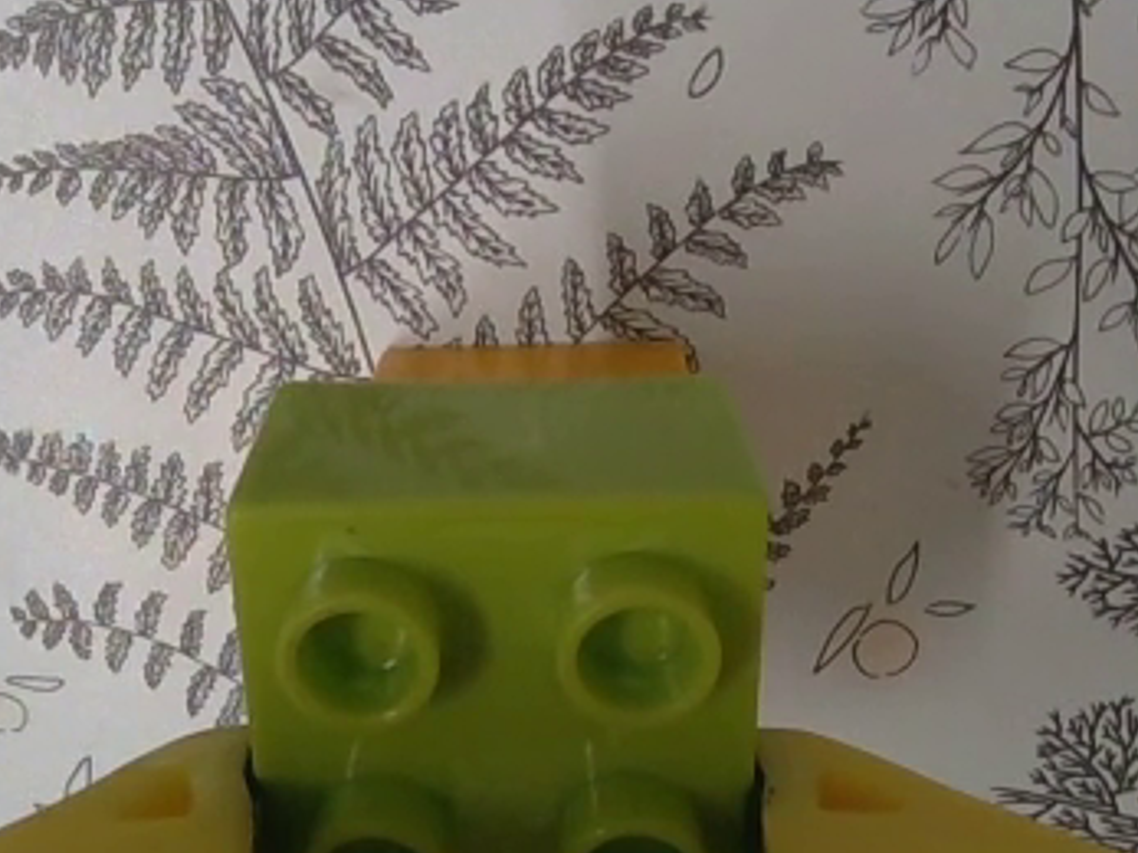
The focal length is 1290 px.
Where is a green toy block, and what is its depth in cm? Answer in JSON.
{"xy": [503, 579], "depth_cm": 7.7}
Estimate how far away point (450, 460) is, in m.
0.08
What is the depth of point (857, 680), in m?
0.14
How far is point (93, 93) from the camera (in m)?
0.13
